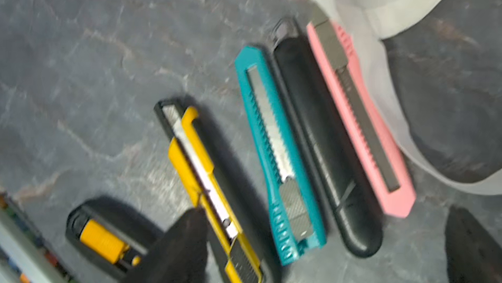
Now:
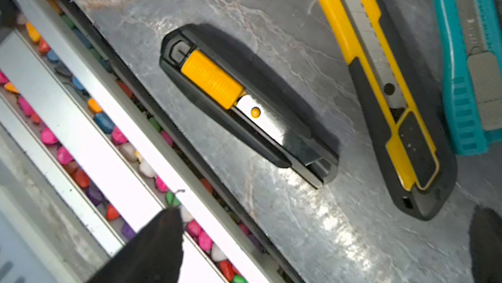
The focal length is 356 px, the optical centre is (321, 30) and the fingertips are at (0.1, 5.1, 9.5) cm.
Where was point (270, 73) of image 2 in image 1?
[150, 226]
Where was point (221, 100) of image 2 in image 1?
[109, 256]
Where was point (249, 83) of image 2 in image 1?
[130, 238]
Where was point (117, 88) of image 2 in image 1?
[44, 260]
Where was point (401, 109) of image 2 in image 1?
[233, 238]
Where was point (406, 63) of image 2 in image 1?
[236, 200]
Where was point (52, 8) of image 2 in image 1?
out of view
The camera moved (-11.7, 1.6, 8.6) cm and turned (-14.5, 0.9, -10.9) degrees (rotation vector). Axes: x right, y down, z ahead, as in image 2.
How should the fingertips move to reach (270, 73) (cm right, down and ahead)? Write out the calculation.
In image 1: (150, 226)
Lens distortion: small
Corrected for the turn = (150, 226) rotated by (14.5, -0.9, 10.9) degrees = (135, 90)
Shift in x = 135 - 270 = -135 px
Pixels from centre = 135 - 321 = -186 px
Depth = (focal length * move right - pixels from centre * move ahead) / shift = (356 * (-11.7) - (-186) * 8.6) / (-135) = (-4165.2 - (-1599.6)) / (-135) = -2565.6 / (-135) = 19.0 cm
Right of the camera ~ -2.7 cm
Down from the camera ~ 2.1 cm
Offset = (right, down, depth) - fingertips = (-2.7, 2.1, 19.0) - (0.1, 5.1, 9.5) = (-2.8, -3.0, 9.5) cm
Between the fingers? no
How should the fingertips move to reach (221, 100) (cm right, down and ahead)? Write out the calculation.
In image 1: (109, 256)
Lens distortion: small
Corrected for the turn = (109, 256) rotated by (14.5, -0.9, 10.9) degrees = (96, 108)
Shift in x = 96 - 221 = -125 px
Pixels from centre = 96 - 321 = -225 px
Depth = (focal length * move right - pixels from centre * move ahead) / shift = (356 * (-11.7) - (-225) * 8.6) / (-125) = (-4165.2 - (-1935)) / (-125) = -2230.2 / (-125) = 17.8 cm
Right of the camera ~ -5.0 cm
Down from the camera ~ 3.3 cm
Offset = (right, down, depth) - fingertips = (-5.0, 3.3, 17.8) - (0.1, 5.1, 9.5) = (-5.1, -1.8, 8.3) cm
Between the fingers? no
